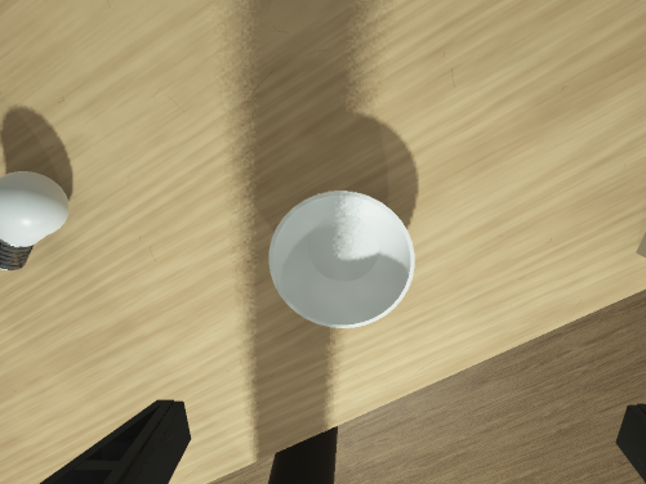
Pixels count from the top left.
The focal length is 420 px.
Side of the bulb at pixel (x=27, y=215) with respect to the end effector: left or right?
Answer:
left
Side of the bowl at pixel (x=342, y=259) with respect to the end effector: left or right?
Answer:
left
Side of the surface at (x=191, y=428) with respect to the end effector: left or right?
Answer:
left
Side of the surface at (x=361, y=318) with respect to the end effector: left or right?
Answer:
left
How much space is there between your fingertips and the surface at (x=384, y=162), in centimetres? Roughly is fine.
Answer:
26
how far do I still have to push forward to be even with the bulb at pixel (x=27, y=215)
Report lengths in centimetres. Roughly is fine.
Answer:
21
